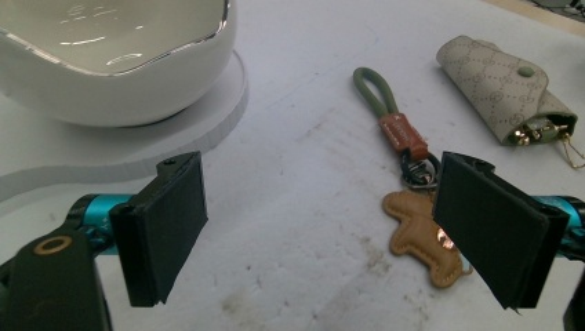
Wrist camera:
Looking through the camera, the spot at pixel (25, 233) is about 151 mm away.
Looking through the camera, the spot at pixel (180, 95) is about 161 mm away.
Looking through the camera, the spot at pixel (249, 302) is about 138 mm away.
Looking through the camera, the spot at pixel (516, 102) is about 208 mm away.
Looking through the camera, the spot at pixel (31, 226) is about 154 mm away.
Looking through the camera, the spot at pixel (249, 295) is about 140 mm away.
